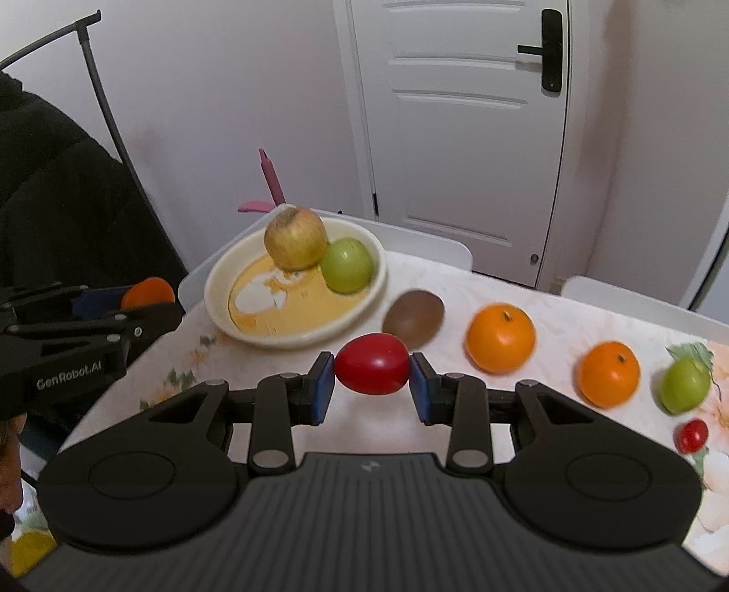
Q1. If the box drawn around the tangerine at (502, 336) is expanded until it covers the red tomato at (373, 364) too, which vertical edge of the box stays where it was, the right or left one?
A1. right

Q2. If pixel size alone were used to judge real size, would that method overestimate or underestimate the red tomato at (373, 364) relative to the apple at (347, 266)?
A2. overestimate

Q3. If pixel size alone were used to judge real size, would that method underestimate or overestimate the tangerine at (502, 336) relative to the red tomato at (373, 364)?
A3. underestimate

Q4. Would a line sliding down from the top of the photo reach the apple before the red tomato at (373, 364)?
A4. yes

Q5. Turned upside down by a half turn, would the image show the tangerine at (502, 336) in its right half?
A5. no

